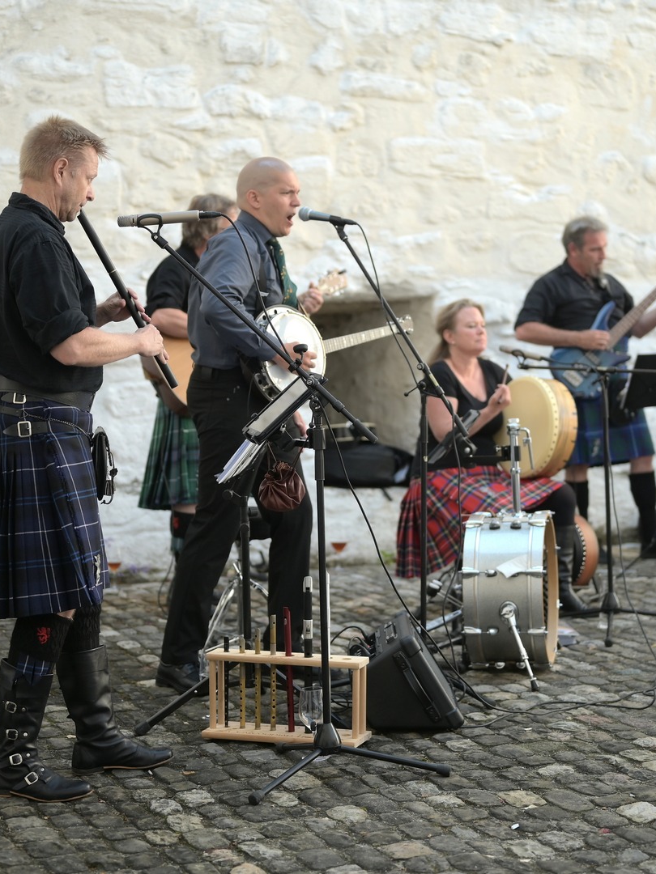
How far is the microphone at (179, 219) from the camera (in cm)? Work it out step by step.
Edges: (117, 222), (227, 216)
True size parallel to the image plane: about 32.4 cm
Size in the image = sqrt((227 - 117)^2 + (222 - 216)^2) = 110 px
Focal length: about 1280 px
Distance from the camera = focal length * true size / size in the image = 1280 * 32.4 / 110 = 377.0 cm
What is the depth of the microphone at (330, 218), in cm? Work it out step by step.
Edges: (298, 209), (357, 225)
True size parallel to the image plane: about 20.6 cm
Size in the image = sqrt((357 - 298)^2 + (225 - 209)^2) = 61 px
Distance from the camera = focal length * true size / size in the image = 1280 * 20.6 / 61 = 432.3 cm
